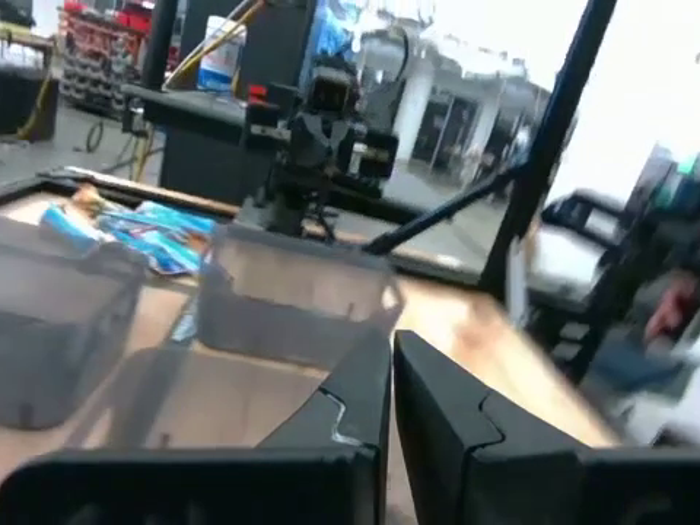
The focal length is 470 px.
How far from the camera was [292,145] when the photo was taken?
52.1 cm

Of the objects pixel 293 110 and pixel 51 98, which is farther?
pixel 51 98

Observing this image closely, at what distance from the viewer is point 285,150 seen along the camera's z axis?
1.740 ft

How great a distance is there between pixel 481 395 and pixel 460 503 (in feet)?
0.05

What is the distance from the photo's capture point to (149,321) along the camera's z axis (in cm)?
43.8

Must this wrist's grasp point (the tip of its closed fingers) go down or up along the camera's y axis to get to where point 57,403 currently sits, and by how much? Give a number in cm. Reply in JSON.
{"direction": "down", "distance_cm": 6.8}

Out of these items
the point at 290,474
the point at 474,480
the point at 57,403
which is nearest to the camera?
the point at 290,474

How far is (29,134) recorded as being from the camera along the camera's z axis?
3020mm

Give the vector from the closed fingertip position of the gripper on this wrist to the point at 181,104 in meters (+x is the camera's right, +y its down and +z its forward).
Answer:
(-0.364, -0.353, 0.881)

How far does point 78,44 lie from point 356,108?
164.48 inches

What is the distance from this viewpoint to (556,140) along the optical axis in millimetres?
708

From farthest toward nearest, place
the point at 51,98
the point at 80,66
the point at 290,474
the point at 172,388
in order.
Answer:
the point at 80,66 > the point at 51,98 > the point at 172,388 > the point at 290,474

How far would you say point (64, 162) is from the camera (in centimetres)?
276.1

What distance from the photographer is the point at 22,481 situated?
1.39 inches

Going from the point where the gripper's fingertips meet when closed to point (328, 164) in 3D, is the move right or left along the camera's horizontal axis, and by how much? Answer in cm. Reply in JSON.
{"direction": "left", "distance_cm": 3.3}

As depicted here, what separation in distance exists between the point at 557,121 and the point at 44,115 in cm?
369.6

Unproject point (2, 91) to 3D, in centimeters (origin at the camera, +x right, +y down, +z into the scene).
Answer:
(-234.5, -115.5, 315.0)

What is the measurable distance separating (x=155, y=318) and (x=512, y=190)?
0.56 meters

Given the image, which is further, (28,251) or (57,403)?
(28,251)

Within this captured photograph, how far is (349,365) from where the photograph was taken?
0.09 m

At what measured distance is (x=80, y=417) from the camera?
1.012 feet

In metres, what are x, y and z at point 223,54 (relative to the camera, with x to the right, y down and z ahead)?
(-0.330, -0.544, 1.234)

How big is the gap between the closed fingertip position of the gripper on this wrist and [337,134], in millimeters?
423

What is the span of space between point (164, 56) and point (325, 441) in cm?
114.1

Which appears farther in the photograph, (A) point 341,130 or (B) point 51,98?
(B) point 51,98

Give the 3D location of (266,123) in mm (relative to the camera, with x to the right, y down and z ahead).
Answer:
(-93, -154, 523)
